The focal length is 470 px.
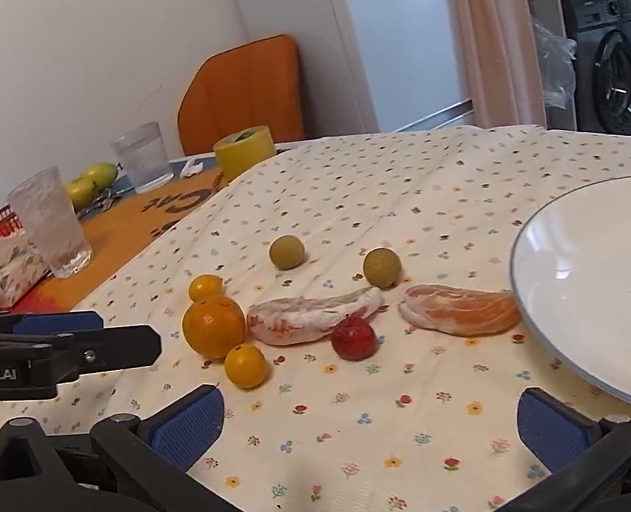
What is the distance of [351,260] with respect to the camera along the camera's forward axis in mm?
344

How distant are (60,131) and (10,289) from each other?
83.3cm

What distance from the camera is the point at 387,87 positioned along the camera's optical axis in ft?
3.409

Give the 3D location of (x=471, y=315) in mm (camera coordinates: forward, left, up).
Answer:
(237, -82, -31)

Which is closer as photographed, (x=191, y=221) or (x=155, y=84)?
(x=191, y=221)

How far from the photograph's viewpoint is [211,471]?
219 millimetres

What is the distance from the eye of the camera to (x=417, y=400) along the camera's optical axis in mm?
219

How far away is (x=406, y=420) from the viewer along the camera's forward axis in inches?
8.33

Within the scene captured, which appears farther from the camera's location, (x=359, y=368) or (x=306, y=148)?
(x=306, y=148)

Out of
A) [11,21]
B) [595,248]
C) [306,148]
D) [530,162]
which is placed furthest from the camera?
[11,21]

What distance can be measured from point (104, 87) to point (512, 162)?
118.6cm

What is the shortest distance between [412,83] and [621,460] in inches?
44.33

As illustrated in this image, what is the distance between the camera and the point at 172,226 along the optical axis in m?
0.551

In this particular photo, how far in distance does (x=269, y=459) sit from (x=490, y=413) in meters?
0.109

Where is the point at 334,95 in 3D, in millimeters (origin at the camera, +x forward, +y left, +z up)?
(1117, -40, 397)

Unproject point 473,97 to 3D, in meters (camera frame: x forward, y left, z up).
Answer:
(1.172, -0.419, 0.435)

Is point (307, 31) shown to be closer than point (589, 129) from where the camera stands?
Yes

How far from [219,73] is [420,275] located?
117.1cm

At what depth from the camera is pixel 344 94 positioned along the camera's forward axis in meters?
1.080

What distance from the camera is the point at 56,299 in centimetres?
48.5

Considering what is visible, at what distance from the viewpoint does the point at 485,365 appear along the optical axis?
0.730ft

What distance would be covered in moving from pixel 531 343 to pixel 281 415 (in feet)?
0.455

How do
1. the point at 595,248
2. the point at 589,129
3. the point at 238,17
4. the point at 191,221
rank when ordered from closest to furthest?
the point at 595,248 < the point at 191,221 < the point at 238,17 < the point at 589,129
